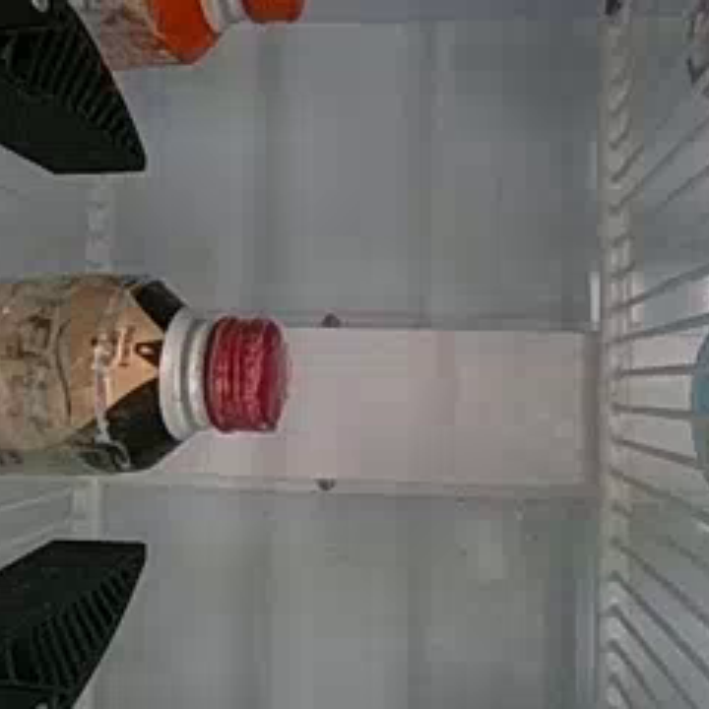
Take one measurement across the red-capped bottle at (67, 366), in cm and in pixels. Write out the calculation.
True size ≈ 6.0 cm
Opposite edges: (67, 279), (67, 471)
Size in pixels = 471 − 279 = 192 px
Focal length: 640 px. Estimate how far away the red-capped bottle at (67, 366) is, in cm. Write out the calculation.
Depth = focal length × true size ÷ size in pixels = 640 × 6.0 ÷ 192 = 20.0 cm
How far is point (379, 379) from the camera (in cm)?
35.4
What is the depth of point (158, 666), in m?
0.371
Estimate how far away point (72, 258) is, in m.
0.357
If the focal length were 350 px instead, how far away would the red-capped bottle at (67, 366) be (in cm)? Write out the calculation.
Depth = focal length × true size ÷ size in pixels = 350 × 6.0 ÷ 192 = 10.9 cm
